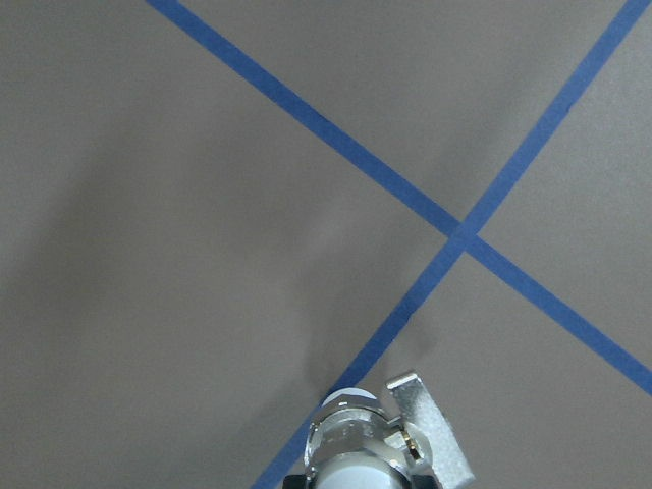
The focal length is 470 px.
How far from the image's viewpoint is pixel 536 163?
0.239m

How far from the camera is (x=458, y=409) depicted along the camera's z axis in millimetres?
244

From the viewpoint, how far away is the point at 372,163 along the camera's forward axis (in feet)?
0.791

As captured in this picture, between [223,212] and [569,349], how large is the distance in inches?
7.52

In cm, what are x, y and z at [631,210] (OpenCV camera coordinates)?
(15.4, -1.8, 23.8)

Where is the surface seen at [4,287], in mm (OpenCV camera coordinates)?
(-169, 22, 248)

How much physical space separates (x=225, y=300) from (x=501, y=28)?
0.197 metres

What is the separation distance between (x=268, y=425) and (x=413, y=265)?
0.112m

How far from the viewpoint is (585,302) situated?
0.240m

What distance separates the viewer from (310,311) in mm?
244

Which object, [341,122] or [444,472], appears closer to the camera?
[444,472]

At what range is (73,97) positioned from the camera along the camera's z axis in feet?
0.802

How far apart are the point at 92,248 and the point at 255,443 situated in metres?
0.133

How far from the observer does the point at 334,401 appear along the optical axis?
0.209 meters

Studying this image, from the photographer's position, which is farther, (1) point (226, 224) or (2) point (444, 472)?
(1) point (226, 224)

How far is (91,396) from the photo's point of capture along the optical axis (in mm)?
249

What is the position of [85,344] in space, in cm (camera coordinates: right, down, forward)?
(-12.7, 5.2, 24.8)

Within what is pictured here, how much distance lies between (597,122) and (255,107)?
173 mm

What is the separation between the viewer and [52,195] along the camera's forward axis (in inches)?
9.69

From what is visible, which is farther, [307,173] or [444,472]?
[307,173]

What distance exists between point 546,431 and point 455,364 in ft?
0.191
